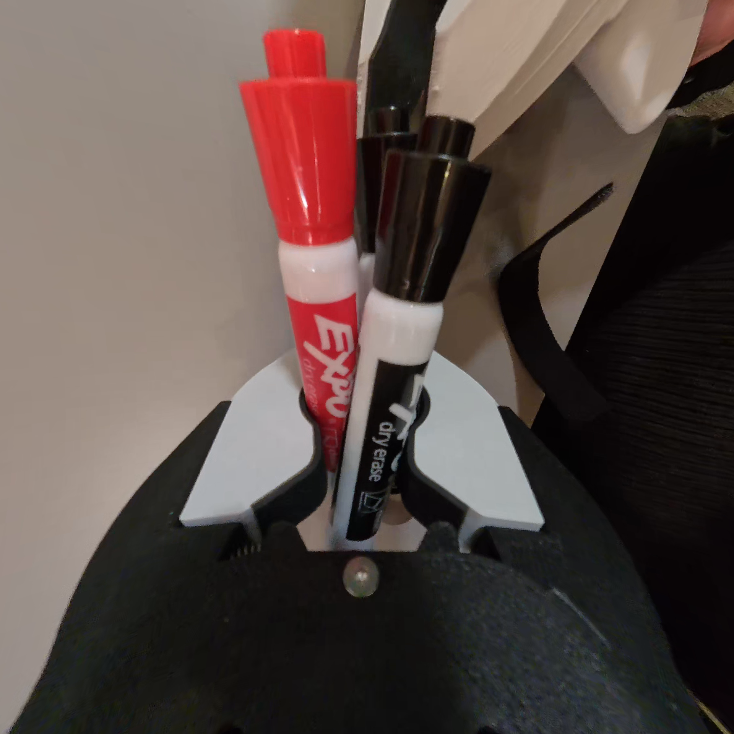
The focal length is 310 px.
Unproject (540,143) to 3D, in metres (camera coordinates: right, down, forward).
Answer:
(0.078, -0.100, 0.138)

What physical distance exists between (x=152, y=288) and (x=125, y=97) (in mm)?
62

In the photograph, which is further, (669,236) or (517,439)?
(669,236)

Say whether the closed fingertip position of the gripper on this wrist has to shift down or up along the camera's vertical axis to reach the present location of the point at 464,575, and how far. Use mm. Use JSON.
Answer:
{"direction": "down", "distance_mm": 43}

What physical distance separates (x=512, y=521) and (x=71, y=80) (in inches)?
6.93

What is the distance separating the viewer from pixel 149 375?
0.438 ft

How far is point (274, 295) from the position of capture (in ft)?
0.441

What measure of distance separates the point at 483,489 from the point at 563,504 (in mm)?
16

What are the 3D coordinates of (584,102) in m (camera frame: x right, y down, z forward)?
(0.096, -0.117, 0.136)

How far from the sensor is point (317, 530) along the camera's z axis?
18.8cm

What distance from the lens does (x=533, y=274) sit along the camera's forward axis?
15.1cm

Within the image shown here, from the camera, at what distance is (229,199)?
4.65 inches

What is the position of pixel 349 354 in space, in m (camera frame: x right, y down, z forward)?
(-0.004, -0.003, 0.075)

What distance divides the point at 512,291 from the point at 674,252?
0.123 m

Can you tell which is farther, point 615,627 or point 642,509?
point 642,509

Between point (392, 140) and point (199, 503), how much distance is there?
0.280 ft

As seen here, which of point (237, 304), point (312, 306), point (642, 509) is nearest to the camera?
point (312, 306)

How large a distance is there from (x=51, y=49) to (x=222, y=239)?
6.6cm

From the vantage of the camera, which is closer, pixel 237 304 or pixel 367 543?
pixel 367 543

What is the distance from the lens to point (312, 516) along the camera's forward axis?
18.4 centimetres

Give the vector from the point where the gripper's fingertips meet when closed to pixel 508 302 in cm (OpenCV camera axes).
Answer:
(7.4, -2.4, 1.3)

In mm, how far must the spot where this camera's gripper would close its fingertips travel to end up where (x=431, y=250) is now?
94

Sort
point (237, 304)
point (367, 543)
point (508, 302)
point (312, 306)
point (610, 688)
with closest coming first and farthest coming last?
1. point (610, 688)
2. point (312, 306)
3. point (367, 543)
4. point (237, 304)
5. point (508, 302)

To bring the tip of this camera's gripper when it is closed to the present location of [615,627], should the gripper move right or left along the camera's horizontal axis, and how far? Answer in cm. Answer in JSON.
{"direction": "right", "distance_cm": 4.0}

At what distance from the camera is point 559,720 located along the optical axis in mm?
37

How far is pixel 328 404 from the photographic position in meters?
0.084

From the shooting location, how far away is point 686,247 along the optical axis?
0.606 ft
